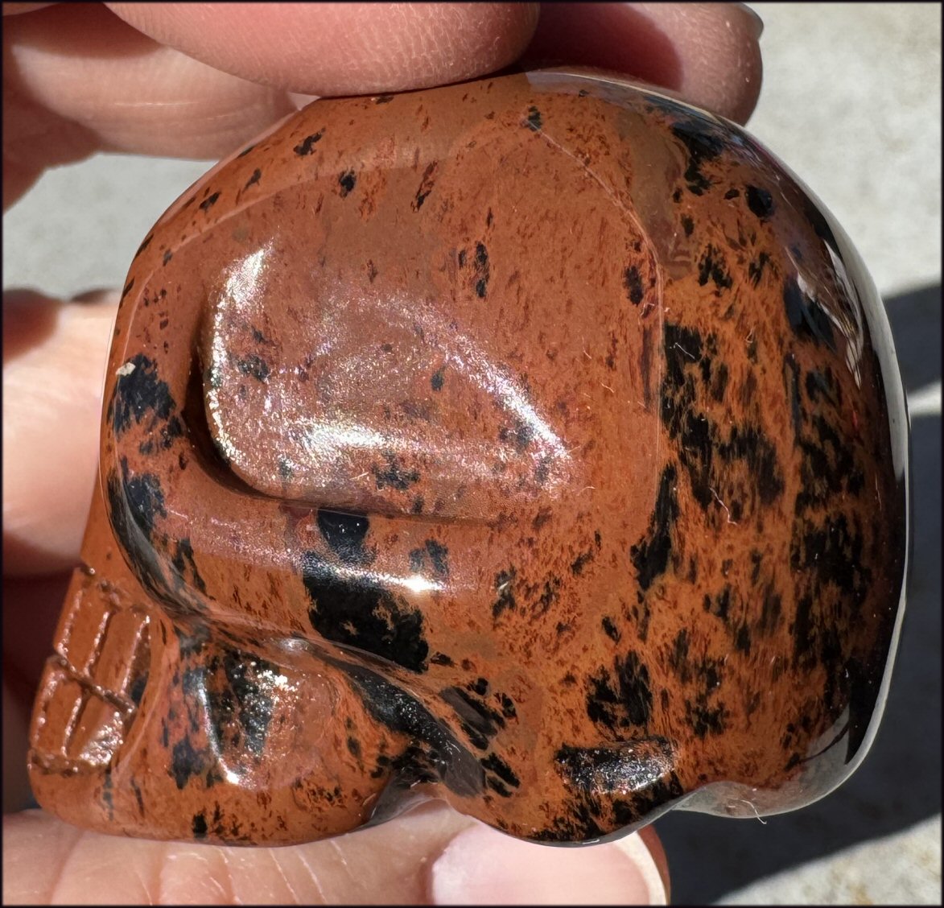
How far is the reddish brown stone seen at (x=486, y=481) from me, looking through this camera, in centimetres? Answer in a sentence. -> The range from the camera to the reddish brown stone seen at (x=486, y=481) is 8cm.
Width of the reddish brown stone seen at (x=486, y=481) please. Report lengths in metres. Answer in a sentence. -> The real width of the reddish brown stone seen at (x=486, y=481) is roughly 0.05m.
